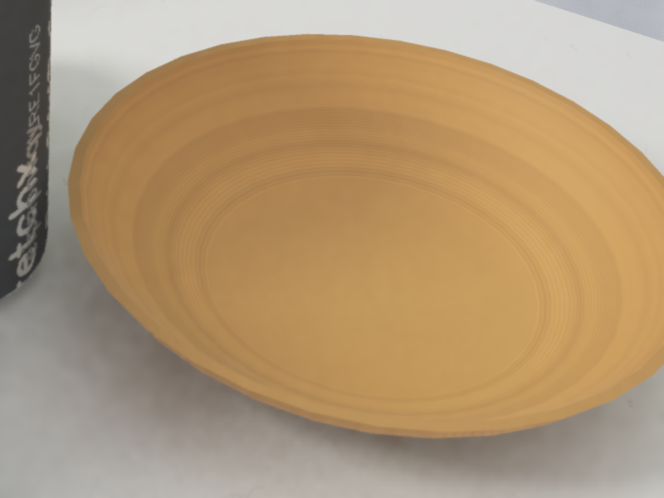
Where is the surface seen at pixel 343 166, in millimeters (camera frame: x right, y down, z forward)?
(3, -25, 409)

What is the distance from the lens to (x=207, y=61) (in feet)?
1.307

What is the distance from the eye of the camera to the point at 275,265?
1.217ft

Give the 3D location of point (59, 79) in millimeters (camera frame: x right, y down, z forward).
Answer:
(-87, -54, 434)

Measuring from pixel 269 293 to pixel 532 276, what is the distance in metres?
0.077

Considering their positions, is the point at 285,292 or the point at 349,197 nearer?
the point at 285,292

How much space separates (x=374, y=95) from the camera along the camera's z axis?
0.418 metres

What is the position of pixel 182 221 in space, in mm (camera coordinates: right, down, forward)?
(-41, -8, 373)

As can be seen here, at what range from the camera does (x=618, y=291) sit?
36.5cm

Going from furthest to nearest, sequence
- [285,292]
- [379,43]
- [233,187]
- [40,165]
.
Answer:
[379,43]
[233,187]
[285,292]
[40,165]

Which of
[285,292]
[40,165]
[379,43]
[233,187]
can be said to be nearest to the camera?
[40,165]

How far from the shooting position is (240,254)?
1.221ft

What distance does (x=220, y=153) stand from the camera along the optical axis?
0.395 meters

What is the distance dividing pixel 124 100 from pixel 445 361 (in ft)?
0.375

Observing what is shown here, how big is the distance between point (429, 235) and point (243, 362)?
8.3 cm

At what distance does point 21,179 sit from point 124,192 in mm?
40

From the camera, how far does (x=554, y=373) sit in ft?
1.127

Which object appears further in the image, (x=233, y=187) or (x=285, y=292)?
(x=233, y=187)

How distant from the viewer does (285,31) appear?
1.571 ft

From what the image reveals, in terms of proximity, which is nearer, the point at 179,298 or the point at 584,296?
the point at 179,298

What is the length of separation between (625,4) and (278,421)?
345 millimetres

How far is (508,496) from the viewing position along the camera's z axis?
1.059ft

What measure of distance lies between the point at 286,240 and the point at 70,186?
6.8cm
